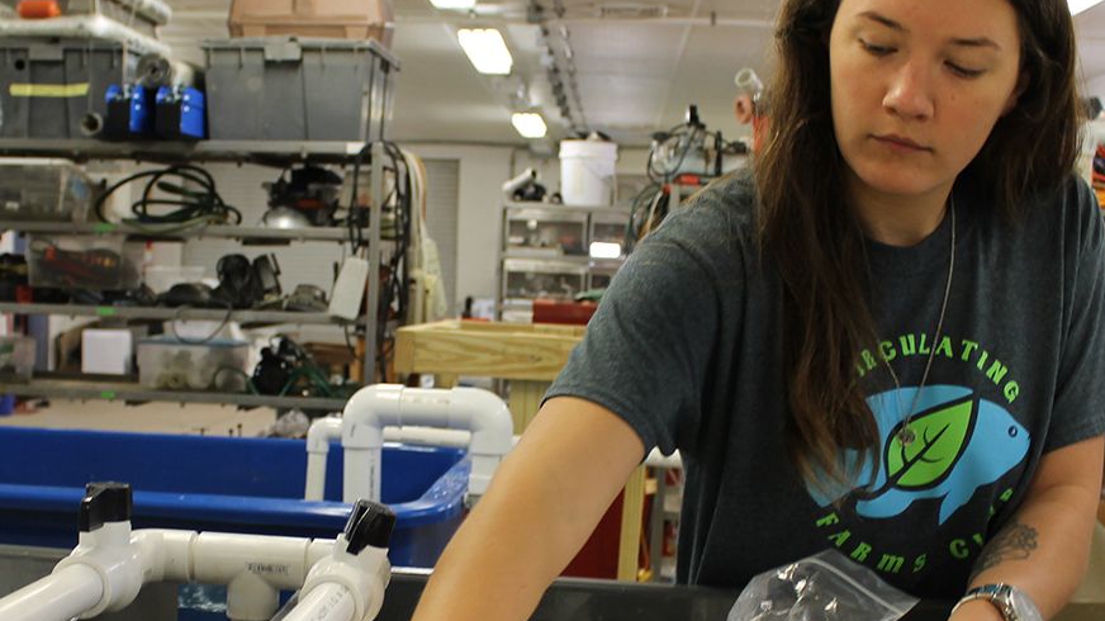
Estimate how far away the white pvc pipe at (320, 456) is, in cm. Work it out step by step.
Edges: (324, 416), (321, 500)
True size ≈ 16.7 cm
Size in pixels = √((324 - 321)² + (500 - 416)²) = 84 px
Focal length ≈ 1270 px
Distance from the camera = focal length × true size / size in pixels = 1270 × 16.7 / 84 = 252.5 cm
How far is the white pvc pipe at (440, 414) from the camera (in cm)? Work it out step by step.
Edges: (340, 444), (514, 434)
True size ≈ 29.5 cm
Size in pixels = √((514 - 340)² + (444 - 434)²) = 174 px
Distance from the camera = focal length × true size / size in pixels = 1270 × 29.5 / 174 = 215.3 cm
